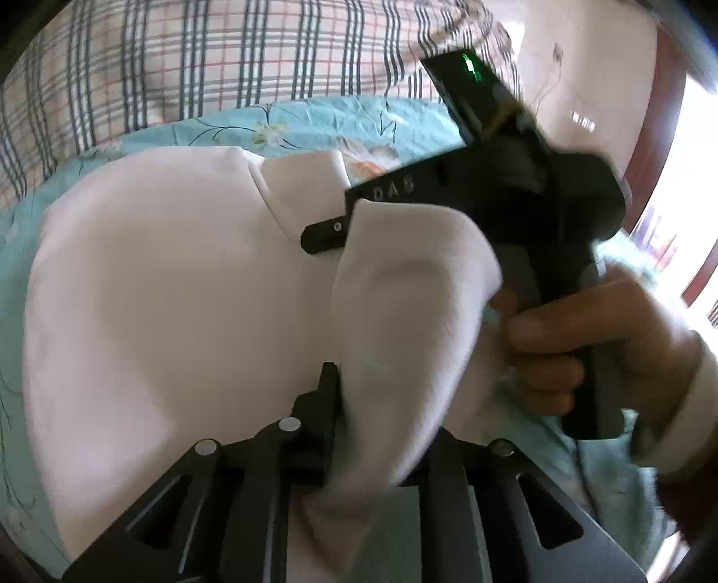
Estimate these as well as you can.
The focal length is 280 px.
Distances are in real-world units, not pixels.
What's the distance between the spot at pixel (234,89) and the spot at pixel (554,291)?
0.399 m
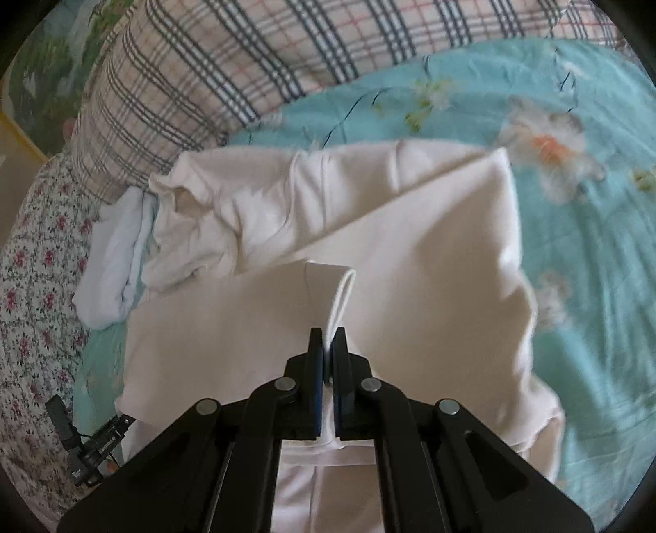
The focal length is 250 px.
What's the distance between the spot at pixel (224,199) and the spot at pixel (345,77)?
0.214 m
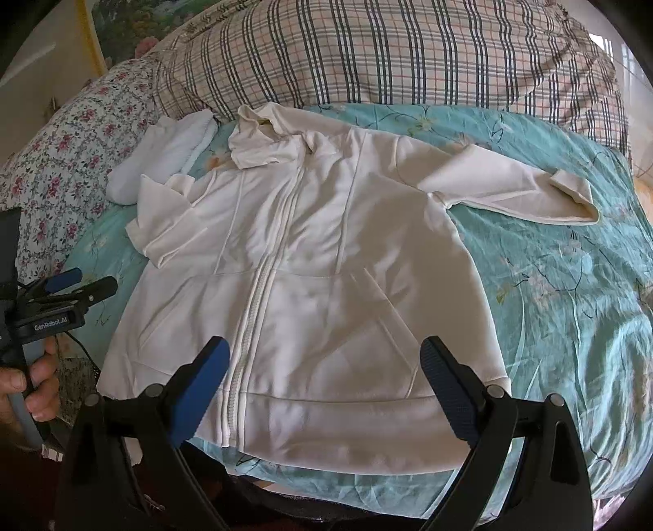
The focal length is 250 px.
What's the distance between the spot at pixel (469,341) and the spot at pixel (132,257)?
0.586 m
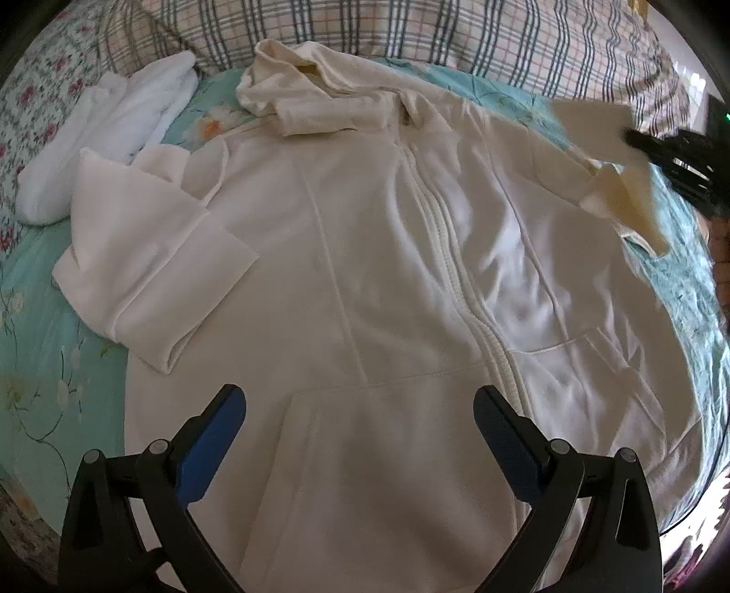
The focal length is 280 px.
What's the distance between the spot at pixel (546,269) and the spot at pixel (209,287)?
0.289 m
